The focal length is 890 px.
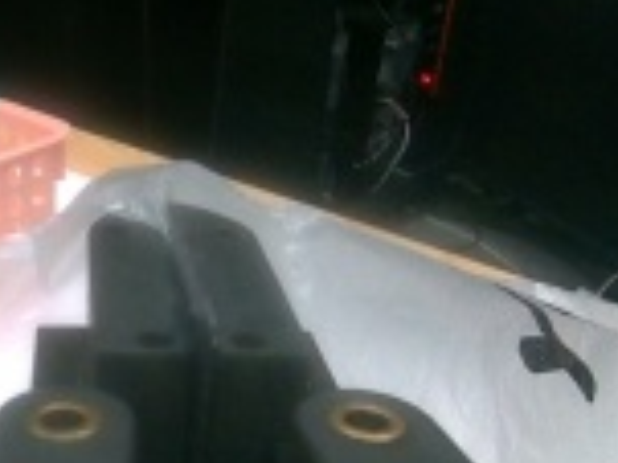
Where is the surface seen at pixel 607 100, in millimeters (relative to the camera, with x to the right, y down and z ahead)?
(541, -245, 1859)

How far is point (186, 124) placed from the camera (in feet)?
5.028

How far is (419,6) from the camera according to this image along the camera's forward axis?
6.700 ft

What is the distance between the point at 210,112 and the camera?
150.1 centimetres

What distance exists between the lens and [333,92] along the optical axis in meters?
1.920

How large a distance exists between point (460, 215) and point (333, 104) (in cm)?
41.1

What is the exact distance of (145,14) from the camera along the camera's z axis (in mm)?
1495

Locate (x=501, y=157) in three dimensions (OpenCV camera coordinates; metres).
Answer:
(0.397, -0.158, 2.079)

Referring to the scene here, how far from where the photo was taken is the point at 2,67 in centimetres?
149.7

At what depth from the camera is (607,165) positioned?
1878 millimetres

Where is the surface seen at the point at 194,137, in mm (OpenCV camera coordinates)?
(-199, -162, 1532)

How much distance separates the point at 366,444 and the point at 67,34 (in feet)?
4.834

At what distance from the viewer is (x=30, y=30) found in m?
1.463

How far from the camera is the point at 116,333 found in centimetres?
8.4

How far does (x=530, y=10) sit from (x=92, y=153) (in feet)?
4.942
